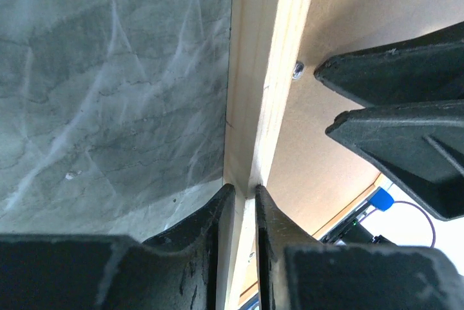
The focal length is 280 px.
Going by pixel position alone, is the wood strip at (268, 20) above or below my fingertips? above
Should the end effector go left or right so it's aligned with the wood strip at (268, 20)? right
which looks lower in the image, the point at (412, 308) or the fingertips the point at (412, 308)
